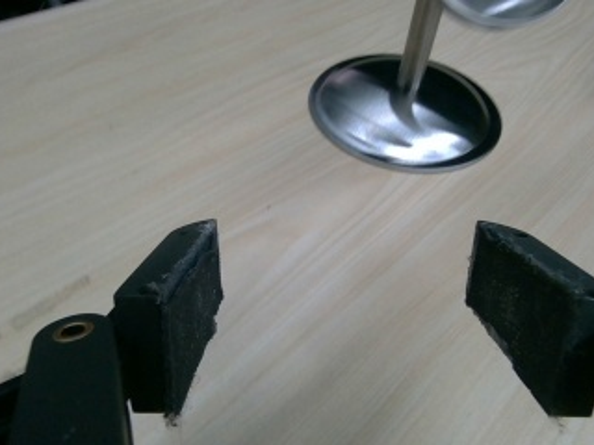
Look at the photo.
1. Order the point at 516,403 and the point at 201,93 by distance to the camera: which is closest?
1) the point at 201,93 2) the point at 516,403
2) the point at 516,403
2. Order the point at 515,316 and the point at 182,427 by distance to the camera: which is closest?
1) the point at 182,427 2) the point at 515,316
2) the point at 515,316
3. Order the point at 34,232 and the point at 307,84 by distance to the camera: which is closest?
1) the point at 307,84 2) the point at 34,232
2) the point at 34,232
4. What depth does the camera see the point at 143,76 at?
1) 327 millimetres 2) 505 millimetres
1) 327 millimetres
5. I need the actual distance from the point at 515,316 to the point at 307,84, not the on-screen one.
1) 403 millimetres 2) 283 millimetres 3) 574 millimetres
2) 283 millimetres
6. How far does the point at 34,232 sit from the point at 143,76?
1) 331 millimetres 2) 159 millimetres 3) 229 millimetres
2) 159 millimetres
